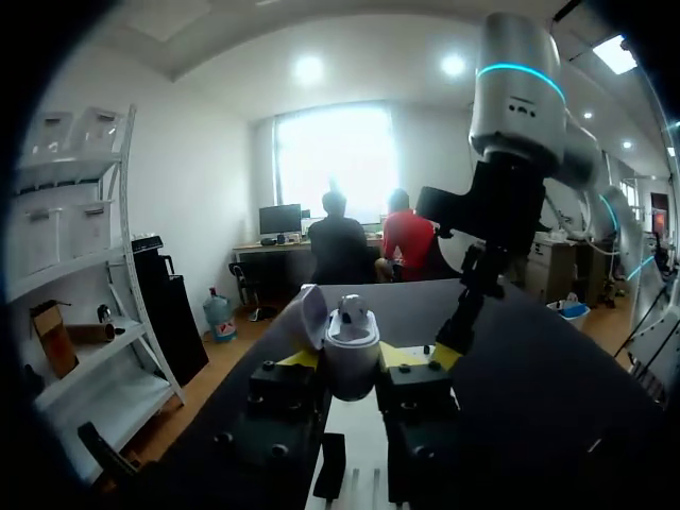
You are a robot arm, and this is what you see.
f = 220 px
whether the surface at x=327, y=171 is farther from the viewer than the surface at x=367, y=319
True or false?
true

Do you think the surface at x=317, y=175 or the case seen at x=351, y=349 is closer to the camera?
the case seen at x=351, y=349

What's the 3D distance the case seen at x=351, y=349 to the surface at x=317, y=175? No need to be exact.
about 10 feet

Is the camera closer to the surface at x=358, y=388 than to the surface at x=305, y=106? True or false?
true

